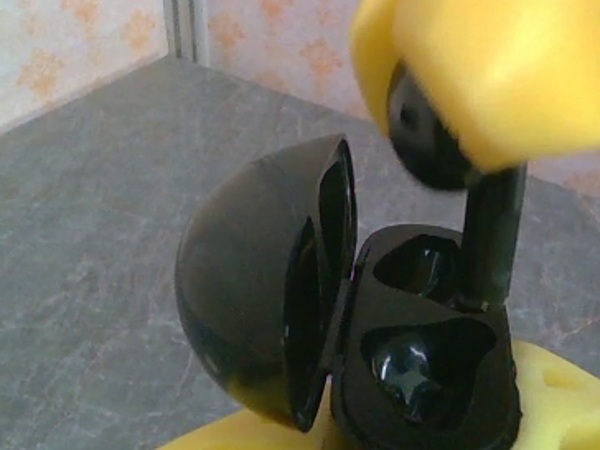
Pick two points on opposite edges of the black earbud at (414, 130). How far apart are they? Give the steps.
Actual size ≈ 1.1 cm
Edge pixels: (389, 93), (455, 190)
Size in pixels = √((455 - 389)² + (190 - 93)²) = 117 px
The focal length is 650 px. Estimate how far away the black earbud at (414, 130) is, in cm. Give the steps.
Distance from the camera = focal length × actual size / size in pixels = 650 × 1.1 / 117 = 6.1 cm
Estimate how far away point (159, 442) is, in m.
0.39
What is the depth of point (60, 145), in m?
0.64
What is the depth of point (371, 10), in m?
0.07
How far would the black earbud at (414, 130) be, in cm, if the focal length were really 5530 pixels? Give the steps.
Distance from the camera = focal length × actual size / size in pixels = 5530 × 1.1 / 117 = 52.0 cm
